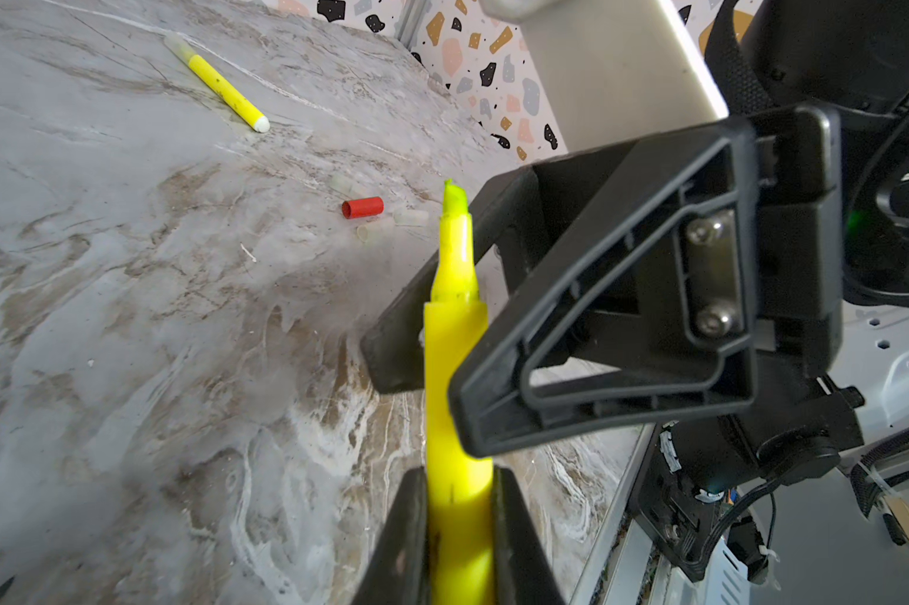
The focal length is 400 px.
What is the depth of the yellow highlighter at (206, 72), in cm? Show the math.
Real size ≈ 14.2 cm
Edge pixels: (166, 35), (267, 130)
Size in pixels = sqrt((267 - 166)^2 + (130 - 35)^2) = 139 px
Distance = focal length * real size / size in pixels = 400 * 14.2 / 139 = 40.9 cm
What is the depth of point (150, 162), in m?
0.299
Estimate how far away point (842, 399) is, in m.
0.272
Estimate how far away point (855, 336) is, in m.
0.282
